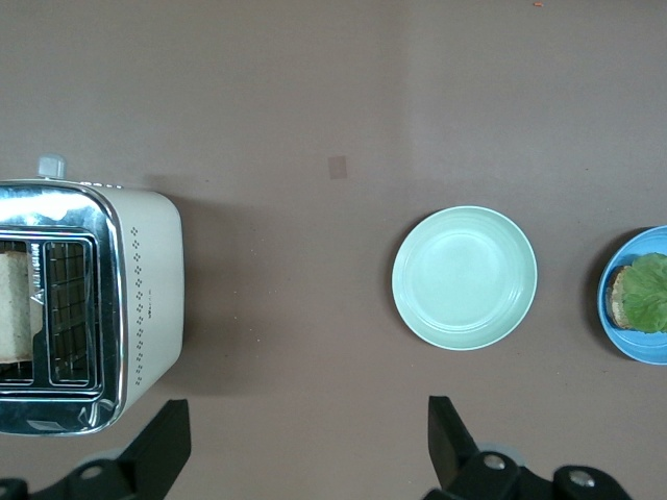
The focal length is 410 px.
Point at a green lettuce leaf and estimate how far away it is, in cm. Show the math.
Position in the image: (644, 280)
Endpoints: (645, 255), (645, 331)
Size in pixels = 331 − 255 = 76 px
Physical size ≈ 10.4 cm
Distance = focal length × physical size / size in pixels = 410 × 10.4 / 76 = 56.1 cm
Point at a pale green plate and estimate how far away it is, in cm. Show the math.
Position in the image: (464, 278)
Endpoints: (392, 278), (536, 278)
Size in pixels = 536 − 392 = 144 px
Physical size ≈ 19.8 cm
Distance = focal length × physical size / size in pixels = 410 × 19.8 / 144 = 56.4 cm
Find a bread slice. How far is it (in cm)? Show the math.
Position in the image: (615, 291)
Endpoints: (617, 268), (620, 327)
Size in pixels = √((620 − 617)² + (327 − 268)²) = 59 px
Physical size ≈ 8.4 cm
Distance = focal length × physical size / size in pixels = 410 × 8.4 / 59 = 58.4 cm
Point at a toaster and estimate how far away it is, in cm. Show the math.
Position in the image: (91, 250)
Endpoints: (92, 183), (92, 431)
Size in pixels = 431 − 183 = 248 px
Physical size ≈ 24.3 cm
Distance = focal length × physical size / size in pixels = 410 × 24.3 / 248 = 40.2 cm
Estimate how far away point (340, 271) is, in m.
0.567
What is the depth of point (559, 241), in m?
0.569
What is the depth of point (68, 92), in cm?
53.0
